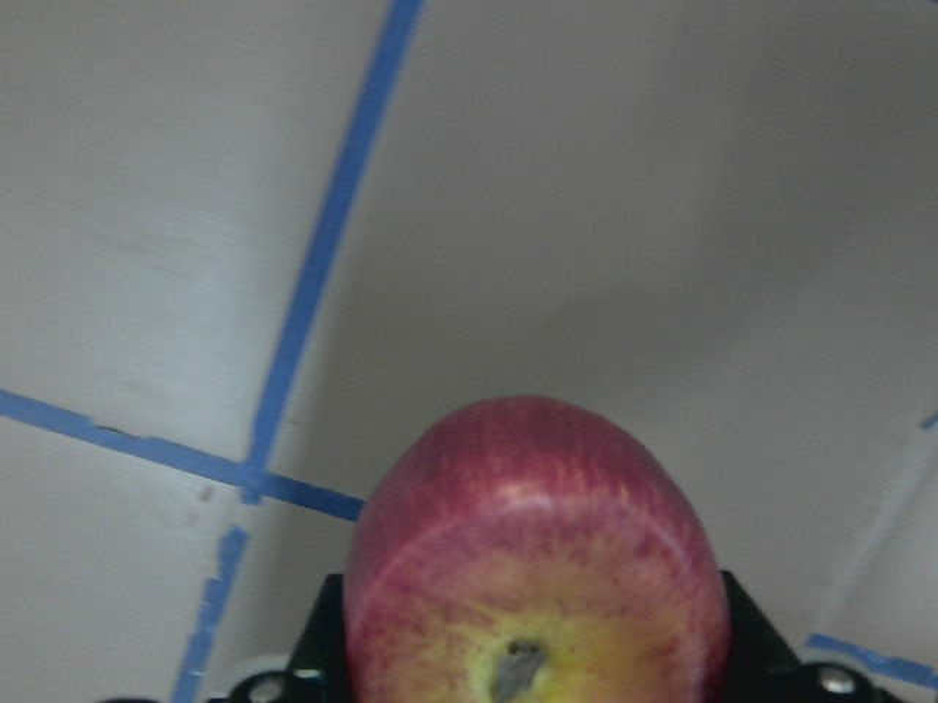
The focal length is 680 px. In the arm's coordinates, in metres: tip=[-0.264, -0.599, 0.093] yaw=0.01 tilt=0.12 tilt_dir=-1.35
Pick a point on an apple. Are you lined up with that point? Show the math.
Apple: pixel (535, 557)
Going straight down, the gripper lands at: (525, 597)
Offset right in the picture ~ 0.000 m
Offset up in the picture ~ 0.023 m
Picture right, in the arm's axes = (cos(yaw), sin(yaw)) = (cos(0.01), sin(0.01)) = (1.000, 0.010)
Picture up, in the arm's axes = (-sin(yaw), cos(yaw)) = (-0.010, 1.000)
Move = offset right * picture right + offset up * picture up = 0.000 * (1.000, 0.010) + 0.023 * (-0.010, 1.000) = (0.000, 0.023) m
Target = tip + move = (-0.264, -0.599) + (0.000, 0.023) = (-0.264, -0.576) m
Length of the move = sqrt(0.000**2 + 0.023**2) = 0.023 m
Lined up (within 0.02 m)? 0.023 >= 0.02, so no
